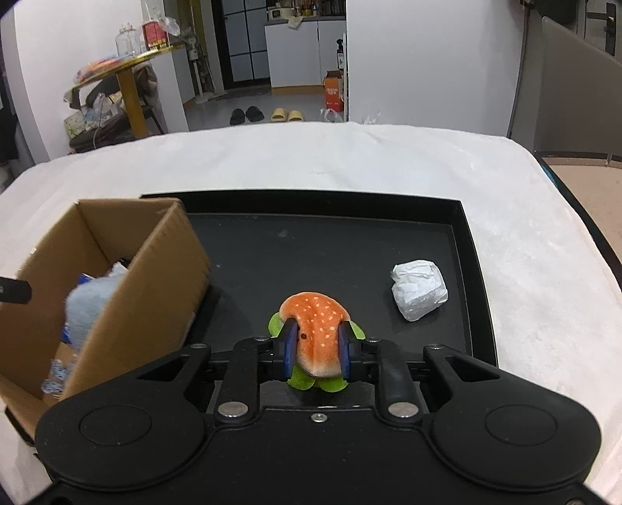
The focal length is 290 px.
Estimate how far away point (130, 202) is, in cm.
21.7
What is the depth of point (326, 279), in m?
0.271
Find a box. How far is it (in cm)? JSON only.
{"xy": [105, 280], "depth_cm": 17.4}
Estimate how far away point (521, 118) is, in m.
1.141
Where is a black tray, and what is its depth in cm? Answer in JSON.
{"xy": [334, 249], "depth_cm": 29.7}
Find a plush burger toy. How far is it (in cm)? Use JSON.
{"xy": [316, 332], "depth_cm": 13.1}
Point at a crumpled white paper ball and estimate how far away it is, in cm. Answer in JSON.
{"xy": [418, 289], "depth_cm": 22.5}
